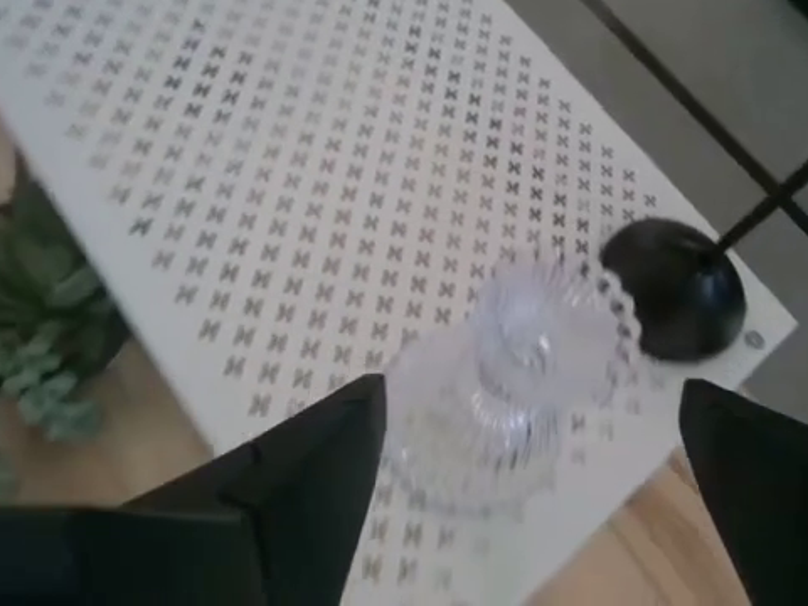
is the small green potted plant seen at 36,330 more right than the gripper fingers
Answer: No
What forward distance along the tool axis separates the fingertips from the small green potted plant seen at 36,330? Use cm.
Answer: Around 12.6 cm to go.
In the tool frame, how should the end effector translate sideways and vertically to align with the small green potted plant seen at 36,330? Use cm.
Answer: Shift 21.0 cm to the left and 3.9 cm down.
